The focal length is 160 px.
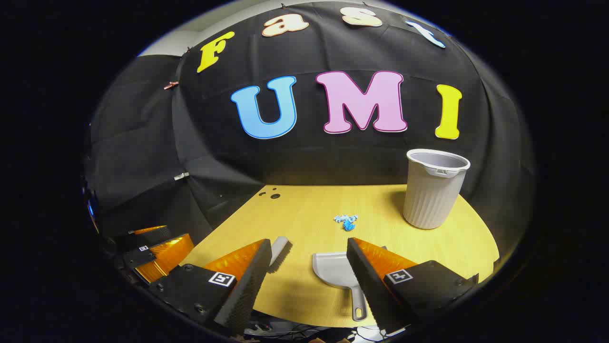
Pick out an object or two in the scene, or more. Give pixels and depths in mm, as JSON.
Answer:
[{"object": "light wood-grain desktop", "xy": [305, 210], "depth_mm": 666}, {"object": "ribbed grey garbage bin", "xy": [431, 190], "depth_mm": 341}]

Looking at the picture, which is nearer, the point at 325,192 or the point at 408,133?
the point at 408,133

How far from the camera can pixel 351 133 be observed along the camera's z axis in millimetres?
640

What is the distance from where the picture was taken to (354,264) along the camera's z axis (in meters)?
0.110

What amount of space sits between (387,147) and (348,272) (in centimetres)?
60.9

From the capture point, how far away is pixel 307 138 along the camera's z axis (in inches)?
27.71

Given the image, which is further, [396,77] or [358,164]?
[358,164]

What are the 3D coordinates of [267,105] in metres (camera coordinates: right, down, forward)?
(-0.174, -0.368, 0.622)

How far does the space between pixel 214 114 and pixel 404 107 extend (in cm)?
96.1

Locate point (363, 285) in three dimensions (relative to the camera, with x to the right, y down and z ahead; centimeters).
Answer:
(4.5, 9.5, 8.1)

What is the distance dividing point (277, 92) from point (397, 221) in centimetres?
78.5

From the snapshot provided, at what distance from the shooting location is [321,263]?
369 mm

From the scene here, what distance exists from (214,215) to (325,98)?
3.172 ft

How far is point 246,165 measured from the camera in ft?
2.861

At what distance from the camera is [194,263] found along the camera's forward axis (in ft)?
1.162

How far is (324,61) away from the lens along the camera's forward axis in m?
0.467

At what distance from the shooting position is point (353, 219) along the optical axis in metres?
0.529
